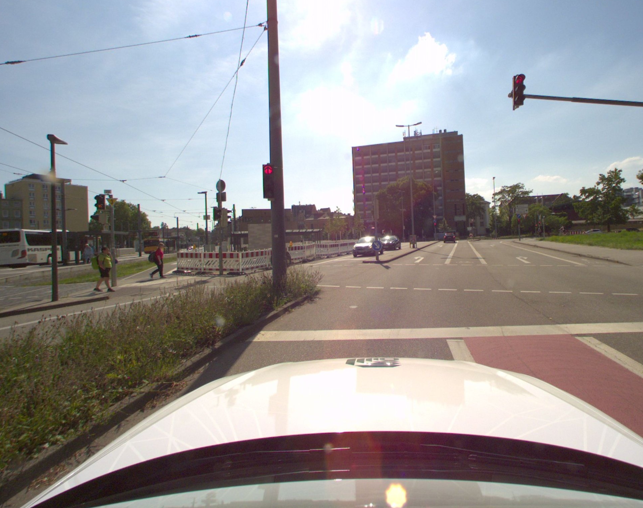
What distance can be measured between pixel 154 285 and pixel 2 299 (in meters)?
4.28

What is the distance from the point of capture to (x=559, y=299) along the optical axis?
6691mm

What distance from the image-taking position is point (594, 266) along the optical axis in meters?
12.3

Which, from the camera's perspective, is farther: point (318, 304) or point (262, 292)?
point (318, 304)

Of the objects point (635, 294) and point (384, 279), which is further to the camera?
point (384, 279)

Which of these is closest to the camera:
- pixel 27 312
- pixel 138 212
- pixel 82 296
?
pixel 27 312

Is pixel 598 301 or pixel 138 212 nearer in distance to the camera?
pixel 598 301

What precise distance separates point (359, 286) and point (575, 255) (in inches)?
650

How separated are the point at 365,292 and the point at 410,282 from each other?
2262mm

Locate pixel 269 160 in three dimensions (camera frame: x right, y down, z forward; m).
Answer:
(-1.21, -2.26, 8.05)

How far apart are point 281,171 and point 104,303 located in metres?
6.22

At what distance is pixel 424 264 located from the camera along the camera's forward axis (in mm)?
15585

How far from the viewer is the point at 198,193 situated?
71.5 ft

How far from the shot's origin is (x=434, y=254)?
2242 cm

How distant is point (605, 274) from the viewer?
9.93 metres

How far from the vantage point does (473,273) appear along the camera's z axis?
1152 cm

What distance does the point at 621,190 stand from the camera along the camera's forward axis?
65075 millimetres

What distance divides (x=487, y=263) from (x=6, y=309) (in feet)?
56.8

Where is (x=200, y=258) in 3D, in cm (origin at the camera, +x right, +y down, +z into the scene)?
(-591, 16, 1746)

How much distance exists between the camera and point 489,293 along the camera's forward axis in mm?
7824

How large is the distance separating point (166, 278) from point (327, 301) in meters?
10.9

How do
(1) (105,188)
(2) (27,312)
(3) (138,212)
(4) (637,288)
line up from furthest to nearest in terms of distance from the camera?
(3) (138,212), (1) (105,188), (2) (27,312), (4) (637,288)

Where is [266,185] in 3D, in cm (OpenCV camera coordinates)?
(-124, -163, 790)
